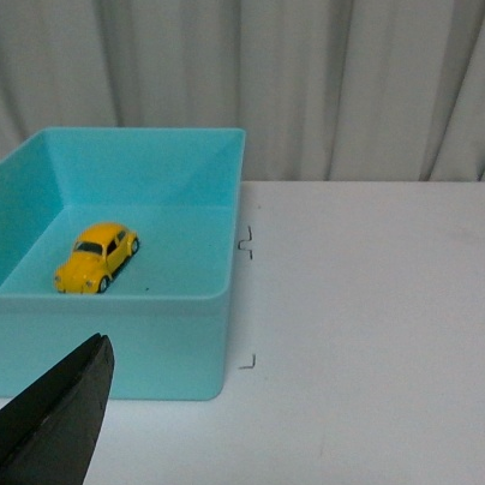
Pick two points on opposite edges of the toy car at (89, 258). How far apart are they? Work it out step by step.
Real size ≈ 4.6 cm
Edge pixels: (73, 246), (113, 275)
Size in the image = √((113 − 73)² + (275 − 246)²) = 49 px
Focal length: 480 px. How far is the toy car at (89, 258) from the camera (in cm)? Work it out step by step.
Distance = focal length × real size / size in the image = 480 × 4.6 / 49 = 45.1 cm
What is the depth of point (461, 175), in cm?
63.6
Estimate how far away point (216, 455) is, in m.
0.317
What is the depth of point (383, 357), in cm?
39.7
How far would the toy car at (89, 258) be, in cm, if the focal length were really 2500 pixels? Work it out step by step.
Distance = focal length × real size / size in the image = 2500 × 4.6 / 49 = 234.7 cm
